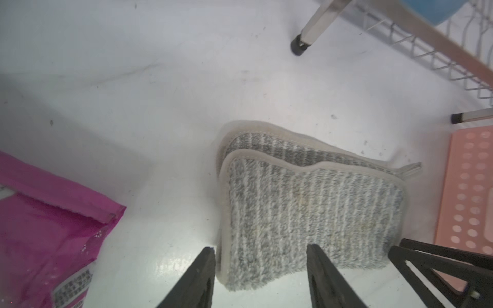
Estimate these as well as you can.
L/R offset to the fabric at (334, 205):
93 mm to the right
